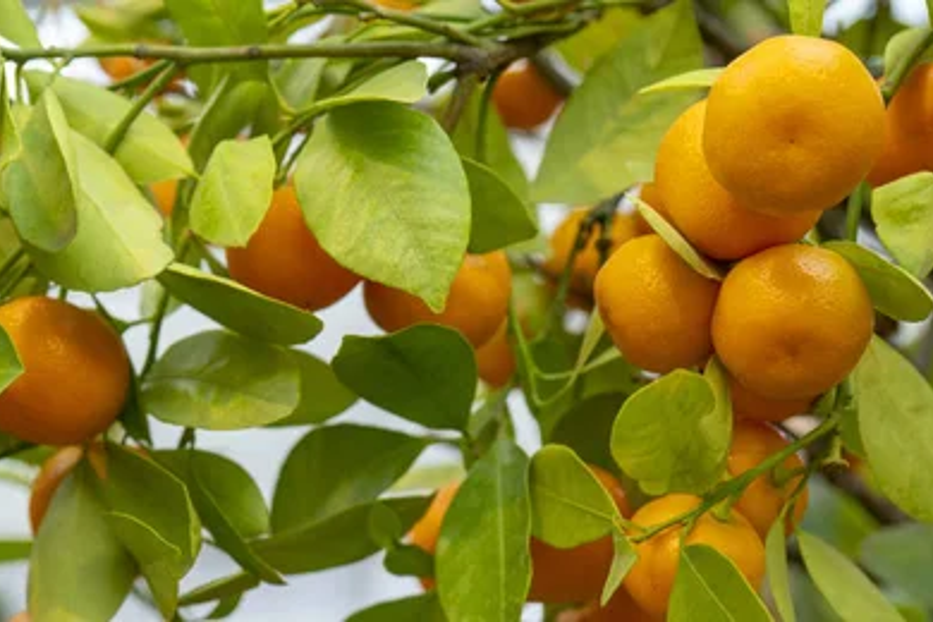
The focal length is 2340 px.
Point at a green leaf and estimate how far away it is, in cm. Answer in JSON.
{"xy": [386, 197], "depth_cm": 58.5}
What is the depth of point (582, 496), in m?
0.59
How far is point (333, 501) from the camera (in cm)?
68.0
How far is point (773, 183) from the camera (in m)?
0.53
